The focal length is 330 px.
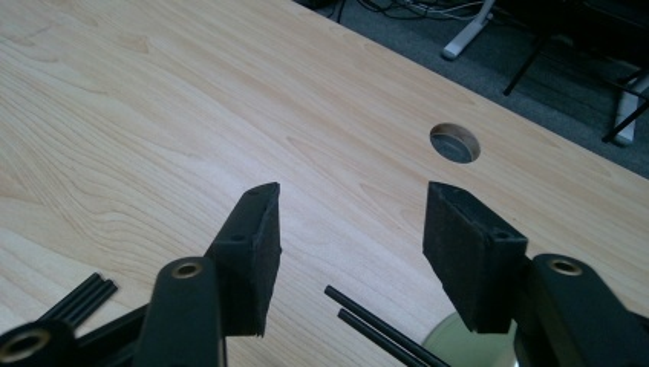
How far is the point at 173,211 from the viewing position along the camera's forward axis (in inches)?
9.40

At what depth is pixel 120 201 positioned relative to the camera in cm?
23.7

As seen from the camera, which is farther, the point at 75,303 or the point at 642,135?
the point at 642,135

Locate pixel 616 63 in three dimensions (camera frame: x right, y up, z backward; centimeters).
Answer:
(148.9, 61.2, -168.6)

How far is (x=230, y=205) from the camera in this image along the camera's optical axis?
24.7 cm

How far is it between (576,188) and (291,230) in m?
0.264

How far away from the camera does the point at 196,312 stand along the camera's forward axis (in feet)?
0.179

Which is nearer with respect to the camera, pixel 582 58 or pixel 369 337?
pixel 369 337

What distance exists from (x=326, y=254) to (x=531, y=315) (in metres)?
0.177

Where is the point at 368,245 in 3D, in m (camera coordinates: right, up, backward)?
(0.032, -0.046, -0.245)

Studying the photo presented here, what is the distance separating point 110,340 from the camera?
0.060 meters

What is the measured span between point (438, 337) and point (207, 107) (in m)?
0.258

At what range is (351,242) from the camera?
244 millimetres

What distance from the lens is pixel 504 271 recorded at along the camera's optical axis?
7.0 cm

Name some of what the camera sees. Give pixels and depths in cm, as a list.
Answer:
- pale green round dish (458, 346): 21.0 cm

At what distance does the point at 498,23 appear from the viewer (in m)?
1.759

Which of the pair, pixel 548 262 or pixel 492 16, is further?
pixel 492 16

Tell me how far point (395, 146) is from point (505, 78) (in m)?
1.476
